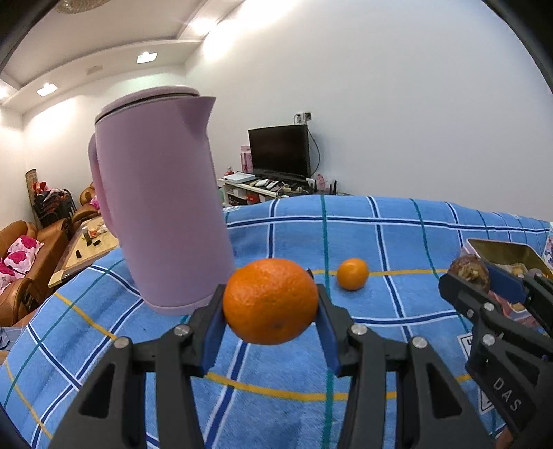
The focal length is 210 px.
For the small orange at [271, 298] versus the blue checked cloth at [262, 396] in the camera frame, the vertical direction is up.
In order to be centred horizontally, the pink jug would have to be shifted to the right.
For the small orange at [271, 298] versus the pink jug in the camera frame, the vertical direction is down.
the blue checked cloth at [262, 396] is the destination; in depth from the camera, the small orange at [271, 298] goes farther
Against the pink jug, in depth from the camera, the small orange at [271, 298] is closer.
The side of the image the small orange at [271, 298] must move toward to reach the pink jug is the left.
